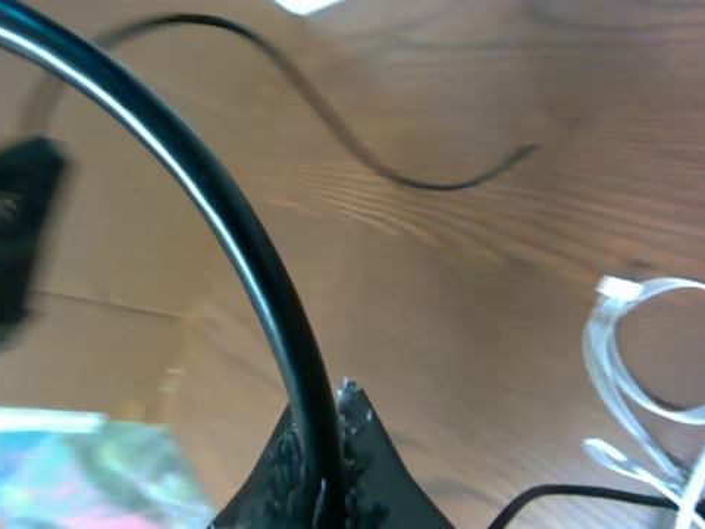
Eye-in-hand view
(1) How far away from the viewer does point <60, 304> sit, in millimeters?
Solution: 744 millimeters
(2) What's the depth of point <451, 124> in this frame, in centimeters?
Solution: 51.6 centimeters
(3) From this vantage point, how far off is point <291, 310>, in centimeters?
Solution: 6.6 centimeters
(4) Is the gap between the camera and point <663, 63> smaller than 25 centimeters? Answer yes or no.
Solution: no
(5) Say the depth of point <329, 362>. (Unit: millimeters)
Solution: 564 millimeters
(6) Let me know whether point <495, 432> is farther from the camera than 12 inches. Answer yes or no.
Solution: yes
